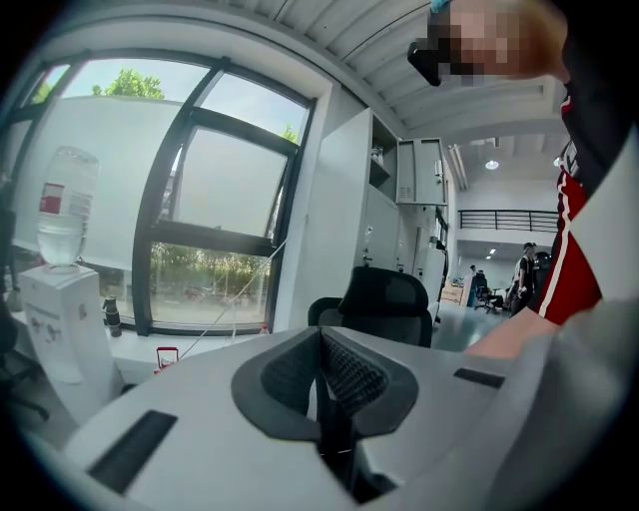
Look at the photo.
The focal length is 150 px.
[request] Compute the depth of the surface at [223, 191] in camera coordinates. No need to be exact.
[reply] Depth: 959 millimeters.
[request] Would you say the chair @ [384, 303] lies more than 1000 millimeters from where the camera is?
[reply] no
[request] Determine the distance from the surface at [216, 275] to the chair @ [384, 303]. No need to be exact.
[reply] Close to 1077 millimeters.
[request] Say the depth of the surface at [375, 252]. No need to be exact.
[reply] Looks like 638 millimeters.
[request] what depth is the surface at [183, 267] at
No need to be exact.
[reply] That's 818 millimeters.
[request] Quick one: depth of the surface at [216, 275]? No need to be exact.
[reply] Depth: 954 millimeters.
